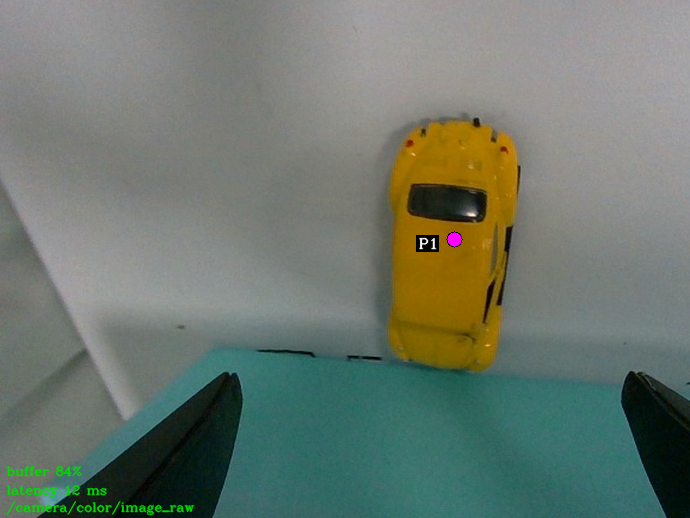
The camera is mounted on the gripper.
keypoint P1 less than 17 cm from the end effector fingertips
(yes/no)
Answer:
Yes.
